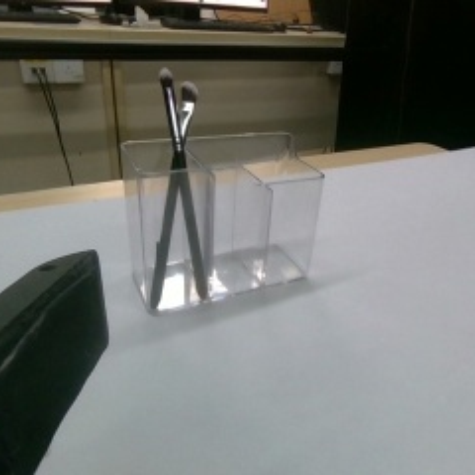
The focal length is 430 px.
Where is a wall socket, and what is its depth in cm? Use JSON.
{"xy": [72, 74], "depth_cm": 132.7}
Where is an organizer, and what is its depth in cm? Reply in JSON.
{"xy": [252, 185], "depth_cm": 27.3}
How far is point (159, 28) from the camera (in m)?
1.477
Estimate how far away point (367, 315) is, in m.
0.306
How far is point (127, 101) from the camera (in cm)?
148.6
